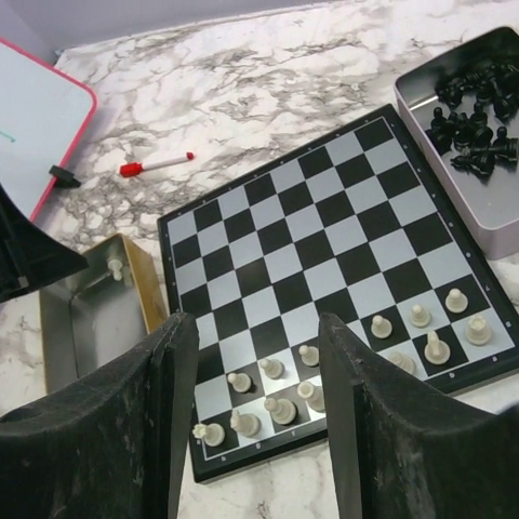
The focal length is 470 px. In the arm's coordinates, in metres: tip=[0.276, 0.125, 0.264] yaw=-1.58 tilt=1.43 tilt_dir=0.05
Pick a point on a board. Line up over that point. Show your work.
Board: at (332, 235)
Where the gripper would land: (394, 447)
Offset right in the picture ≈ -0.028 m
Offset up in the picture ≈ 0.182 m
Picture right, in the arm's axes = (cos(yaw), sin(yaw)) = (cos(-1.58), sin(-1.58)) = (-0.009, -1.000)
Picture up, in the arm's axes = (-sin(yaw), cos(yaw)) = (1.000, -0.009)
Move = offset right × picture right + offset up × picture up = -0.028 × (-0.009, -1.000) + 0.182 × (1.000, -0.009) = (0.182, 0.026) m
New position = tip + move = (0.276, 0.125) + (0.182, 0.026) = (0.458, 0.151) m
Distance to move = √(0.182² + 0.026²) = 0.184 m
Lined up before moving (within 0.02 m)? 0.184 ≥ 0.02, so no
